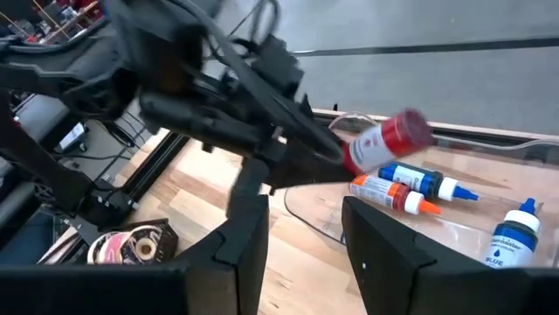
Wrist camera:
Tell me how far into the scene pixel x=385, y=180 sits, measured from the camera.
39.2 cm
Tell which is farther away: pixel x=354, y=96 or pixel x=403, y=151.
Pixel x=354, y=96
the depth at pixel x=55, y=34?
513.6 cm
